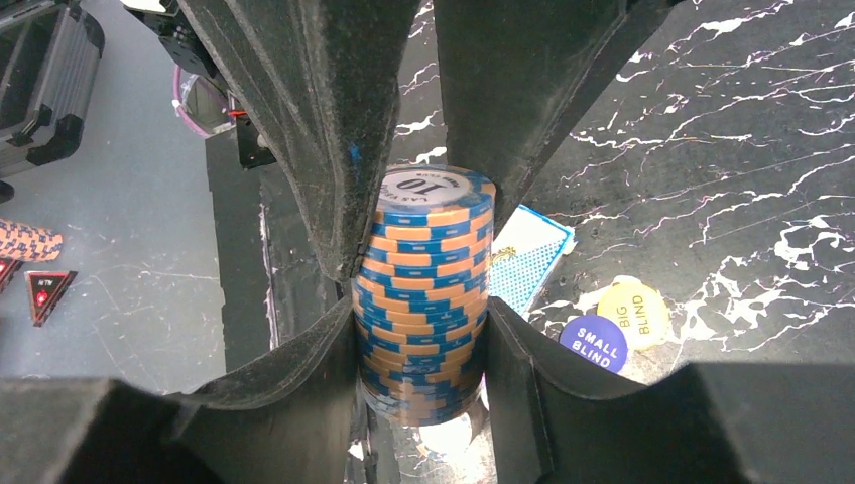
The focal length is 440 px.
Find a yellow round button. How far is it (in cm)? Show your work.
Location: (630, 305)
Edges: (612, 287), (662, 339)
Apparent span = √((662 − 612)² + (339 − 287)²) = 72 px
True span ≈ 5.0 cm
Distance from the camera = focal length × true span ÷ apparent span = 440 × 5.0 ÷ 72 = 30.6 cm
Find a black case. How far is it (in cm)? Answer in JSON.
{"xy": [51, 34], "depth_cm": 50.7}
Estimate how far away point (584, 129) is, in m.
0.366
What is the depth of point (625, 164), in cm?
35.0
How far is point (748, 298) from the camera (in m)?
0.306
